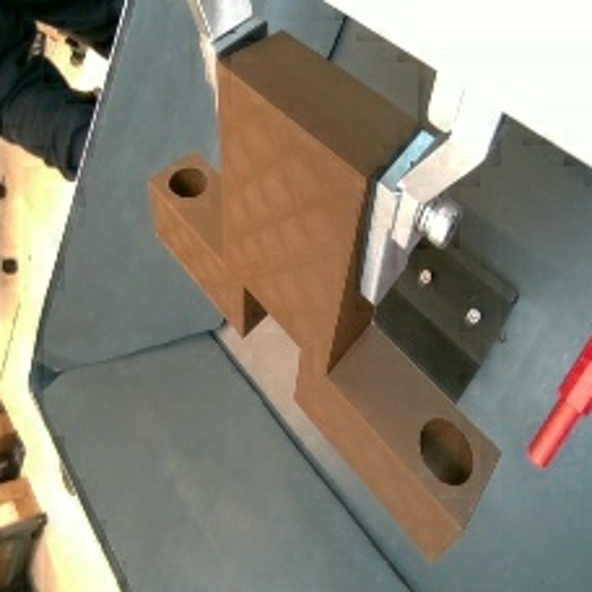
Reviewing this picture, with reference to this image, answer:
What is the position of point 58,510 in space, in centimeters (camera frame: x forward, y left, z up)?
(209.5, 125.3, -84.8)

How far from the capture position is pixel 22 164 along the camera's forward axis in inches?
91.16

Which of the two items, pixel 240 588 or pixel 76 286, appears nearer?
pixel 240 588

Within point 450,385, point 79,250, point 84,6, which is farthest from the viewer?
point 84,6

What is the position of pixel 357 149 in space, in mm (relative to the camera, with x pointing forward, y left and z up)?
(129, -19, 35)

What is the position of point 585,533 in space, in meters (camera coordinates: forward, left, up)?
(0.331, -0.233, -0.144)

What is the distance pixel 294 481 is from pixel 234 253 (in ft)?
0.993

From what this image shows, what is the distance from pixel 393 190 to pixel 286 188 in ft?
0.143

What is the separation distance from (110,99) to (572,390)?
48.3 centimetres

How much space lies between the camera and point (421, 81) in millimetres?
401

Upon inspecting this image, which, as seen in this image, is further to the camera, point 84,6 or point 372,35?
point 84,6

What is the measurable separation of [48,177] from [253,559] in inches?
90.07

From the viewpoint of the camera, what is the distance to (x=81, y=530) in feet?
6.500

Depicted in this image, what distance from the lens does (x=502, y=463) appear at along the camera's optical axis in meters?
0.362

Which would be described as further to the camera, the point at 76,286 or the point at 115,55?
the point at 76,286

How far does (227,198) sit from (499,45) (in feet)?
0.409

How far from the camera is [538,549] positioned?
347 millimetres

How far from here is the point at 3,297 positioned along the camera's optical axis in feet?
7.958

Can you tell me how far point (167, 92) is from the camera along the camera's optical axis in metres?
0.439

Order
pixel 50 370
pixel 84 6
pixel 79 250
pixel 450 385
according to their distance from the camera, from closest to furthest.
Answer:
pixel 450 385, pixel 79 250, pixel 50 370, pixel 84 6

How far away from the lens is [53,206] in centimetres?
213.0

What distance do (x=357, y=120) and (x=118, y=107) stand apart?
1.255 feet

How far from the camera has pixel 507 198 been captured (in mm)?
362
